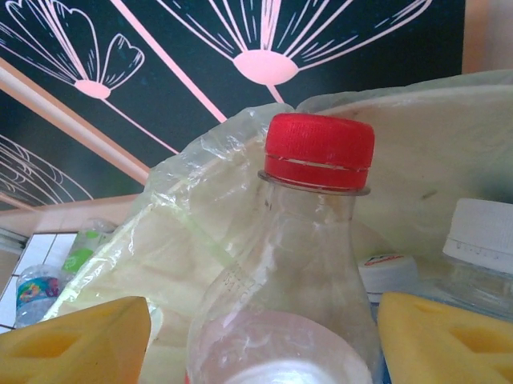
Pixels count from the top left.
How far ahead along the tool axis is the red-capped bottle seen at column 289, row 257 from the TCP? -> 1.5cm
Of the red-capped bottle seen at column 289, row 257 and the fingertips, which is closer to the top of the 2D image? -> the red-capped bottle seen at column 289, row 257
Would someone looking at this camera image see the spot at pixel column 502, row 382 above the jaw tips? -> no
